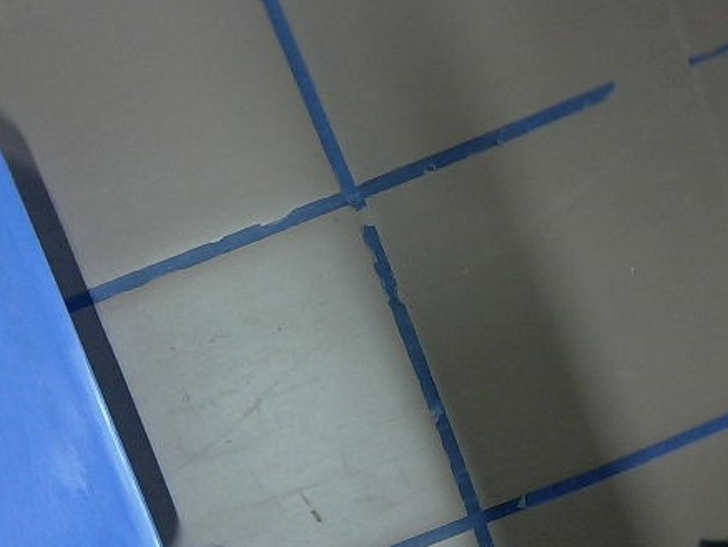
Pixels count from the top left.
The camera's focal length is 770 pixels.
camera depth of point x=173, y=15:
19.4 inches.
Euclidean distance point x=579, y=50 to point x=138, y=113:
11.4 inches.
point x=250, y=19 depth:
19.5 inches.
dist point x=173, y=15 to point x=569, y=305:
12.6 inches.
